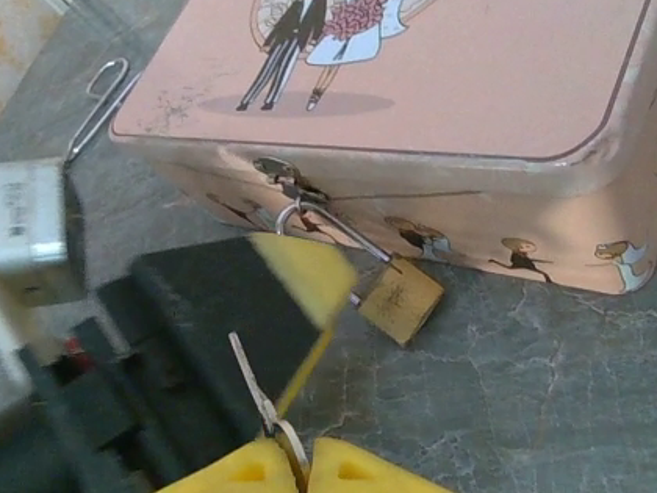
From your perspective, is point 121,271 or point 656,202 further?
point 121,271

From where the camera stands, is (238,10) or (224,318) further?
(238,10)

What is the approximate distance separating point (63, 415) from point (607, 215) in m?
0.16

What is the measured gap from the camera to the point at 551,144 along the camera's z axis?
166 millimetres

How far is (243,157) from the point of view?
0.800ft

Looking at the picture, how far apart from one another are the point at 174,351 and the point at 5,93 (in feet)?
2.31

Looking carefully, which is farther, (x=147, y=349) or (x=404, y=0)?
(x=404, y=0)

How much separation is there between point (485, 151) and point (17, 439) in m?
0.15

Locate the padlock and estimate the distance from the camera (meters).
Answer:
(402,301), 0.250 meters

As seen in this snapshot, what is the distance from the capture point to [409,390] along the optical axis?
248mm

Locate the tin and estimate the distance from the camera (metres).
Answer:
(457,30), 0.209 metres

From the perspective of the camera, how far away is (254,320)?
167mm

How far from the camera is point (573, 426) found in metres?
0.21

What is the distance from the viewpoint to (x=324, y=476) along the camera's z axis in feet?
0.26

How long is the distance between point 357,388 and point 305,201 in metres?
0.08

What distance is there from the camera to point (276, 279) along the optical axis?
0.570 feet

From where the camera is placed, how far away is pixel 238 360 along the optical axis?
159mm

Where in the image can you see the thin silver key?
(255, 392)

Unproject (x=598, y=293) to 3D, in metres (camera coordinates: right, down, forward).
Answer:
(0.099, 0.017, 0.228)

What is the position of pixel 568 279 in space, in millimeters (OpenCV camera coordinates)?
(88, 12, 227)
